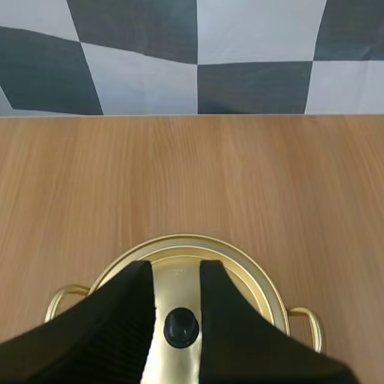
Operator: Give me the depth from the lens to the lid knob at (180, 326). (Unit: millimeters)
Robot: about 292 mm
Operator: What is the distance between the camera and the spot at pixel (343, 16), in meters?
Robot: about 0.438 m
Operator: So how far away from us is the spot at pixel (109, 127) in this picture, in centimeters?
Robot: about 51.4 cm
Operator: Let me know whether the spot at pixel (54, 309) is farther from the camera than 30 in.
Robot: nope
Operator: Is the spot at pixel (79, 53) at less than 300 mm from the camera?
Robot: nope
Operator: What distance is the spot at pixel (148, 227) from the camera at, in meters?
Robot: about 0.429 m
